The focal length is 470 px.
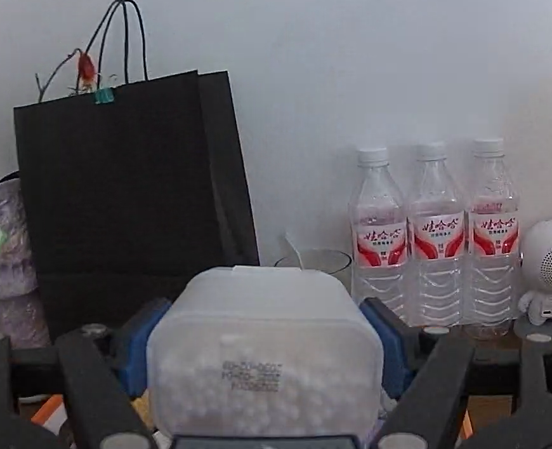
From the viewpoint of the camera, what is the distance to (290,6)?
0.485m

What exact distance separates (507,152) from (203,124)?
33.4 centimetres

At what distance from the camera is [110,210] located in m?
0.475

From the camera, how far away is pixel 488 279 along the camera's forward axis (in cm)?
47.5

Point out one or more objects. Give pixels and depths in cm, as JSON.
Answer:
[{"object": "black paper bag", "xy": [132, 195], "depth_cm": 46.4}]

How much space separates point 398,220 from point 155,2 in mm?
377

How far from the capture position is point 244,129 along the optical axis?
53.4 cm

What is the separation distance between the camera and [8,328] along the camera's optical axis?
0.562 meters

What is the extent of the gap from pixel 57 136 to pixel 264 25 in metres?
0.263

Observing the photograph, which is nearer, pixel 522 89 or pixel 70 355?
pixel 70 355

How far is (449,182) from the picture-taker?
1.551ft

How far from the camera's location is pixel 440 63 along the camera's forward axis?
47.1 cm

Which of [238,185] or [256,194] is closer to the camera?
[238,185]

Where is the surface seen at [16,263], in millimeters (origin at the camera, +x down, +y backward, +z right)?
(53, -532, -326)

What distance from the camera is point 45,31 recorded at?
54.5cm

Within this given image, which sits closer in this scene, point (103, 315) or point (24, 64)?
point (103, 315)

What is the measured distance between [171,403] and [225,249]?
0.356 meters

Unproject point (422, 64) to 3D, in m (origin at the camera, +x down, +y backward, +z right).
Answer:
(-0.172, -0.476, 0.161)
